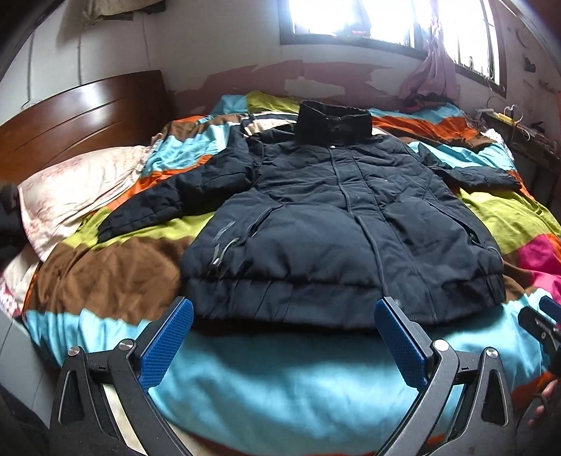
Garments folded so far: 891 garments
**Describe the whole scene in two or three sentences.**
A dark zip-up jacket is laid flat with its sleeves stretched out on a bed covered in bright, multicoloured stripes. Behind the bed are a worn, patchy wall and a bright window, with a dark wooden panel on the left. Black and blue gripper fingers reach in from the bottom and right edges.

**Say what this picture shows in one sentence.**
A dark padded jacket lies spread out on a bed with a colourful striped cover, with gripper fingers visible at the bottom of the view.

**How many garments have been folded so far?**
891 garments

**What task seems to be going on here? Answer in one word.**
Folding

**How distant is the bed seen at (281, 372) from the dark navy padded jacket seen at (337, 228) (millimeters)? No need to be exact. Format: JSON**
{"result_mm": 158}

